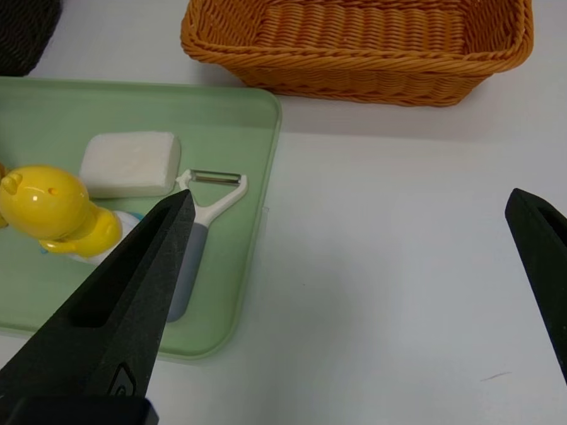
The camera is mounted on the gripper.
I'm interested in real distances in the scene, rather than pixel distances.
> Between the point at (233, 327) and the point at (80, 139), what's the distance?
268 millimetres
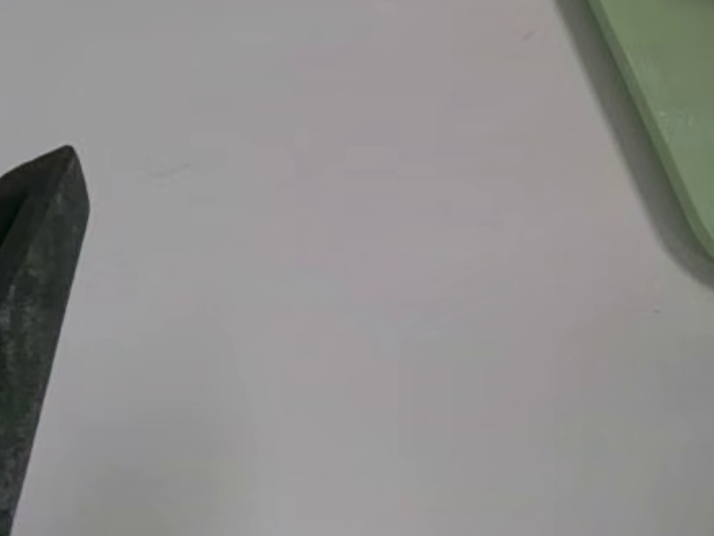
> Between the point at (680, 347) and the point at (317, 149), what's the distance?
126 millimetres
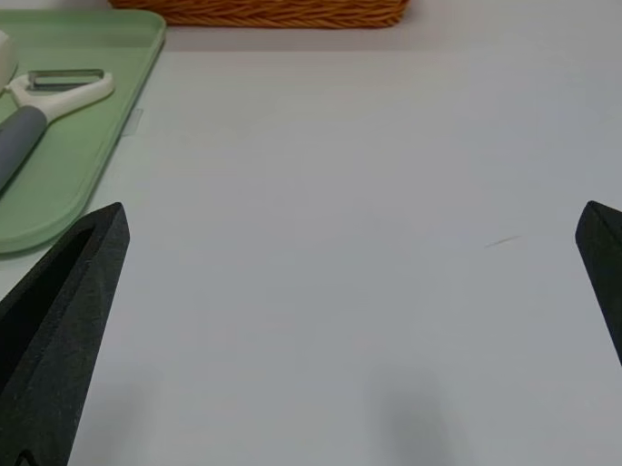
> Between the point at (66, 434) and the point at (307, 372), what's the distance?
138 millimetres
